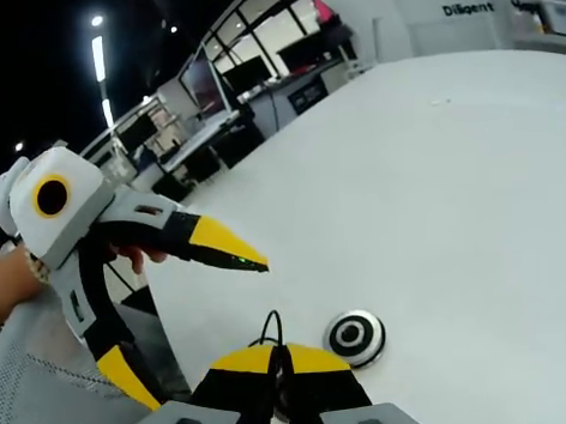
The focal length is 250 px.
If I'm looking through this camera, how far away is the spot at [232, 216]? Report lengths in inches. 16.9 inches.
i need the depth for the spot at [326, 256]
Report lengths in inches. 9.8 inches.
I'd like the distance from the camera to the spot at [413, 106]. Report lengths in inches. 17.0 inches.
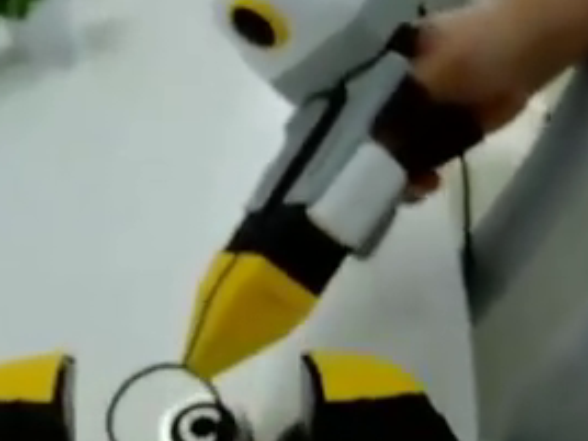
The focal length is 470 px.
If I'm looking through this camera, how far away is the metal wheel at [207, 435]? Report lengths in inches. 7.5 inches.
i need the depth for the spot at [475, 391]
Report lengths in inches. 9.3 inches.
I'd like the distance from the camera to the spot at [349, 229]. Report lengths in inches. 5.8 inches.
